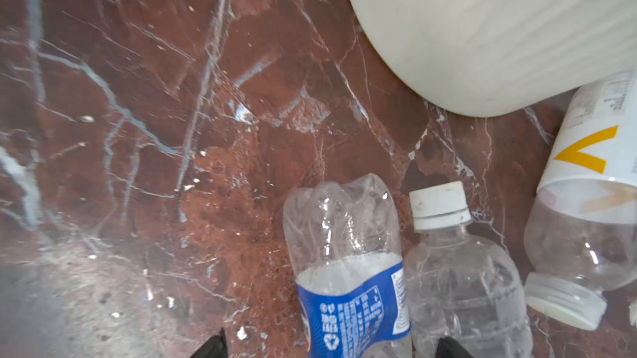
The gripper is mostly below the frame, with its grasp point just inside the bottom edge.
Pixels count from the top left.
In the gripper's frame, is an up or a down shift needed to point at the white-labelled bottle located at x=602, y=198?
The gripper should go up.
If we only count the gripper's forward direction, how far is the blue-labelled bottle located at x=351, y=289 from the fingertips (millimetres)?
Roughly 22 mm.
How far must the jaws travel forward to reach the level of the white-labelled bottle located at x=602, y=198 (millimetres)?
Close to 81 mm.
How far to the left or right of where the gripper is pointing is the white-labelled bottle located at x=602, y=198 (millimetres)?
Best guess: 179 mm right.
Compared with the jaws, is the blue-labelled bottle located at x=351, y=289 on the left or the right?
The answer is right.
